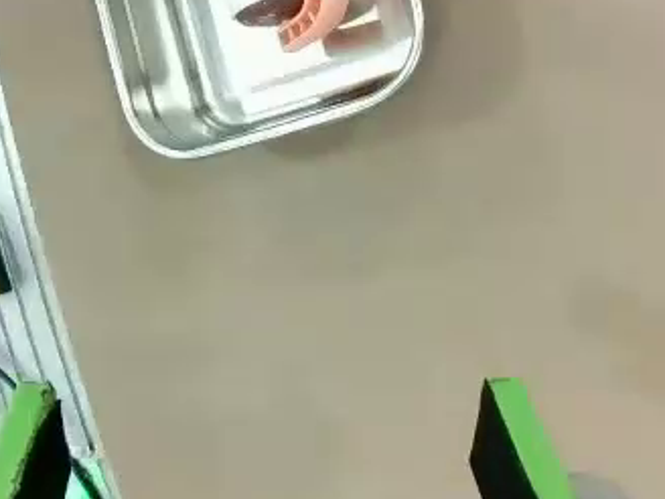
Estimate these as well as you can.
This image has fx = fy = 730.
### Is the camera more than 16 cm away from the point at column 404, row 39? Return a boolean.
True

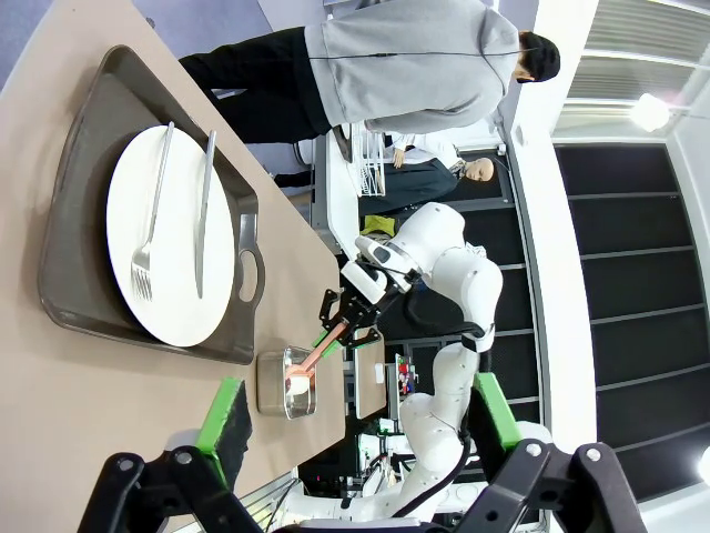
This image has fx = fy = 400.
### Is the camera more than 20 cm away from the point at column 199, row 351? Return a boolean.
True

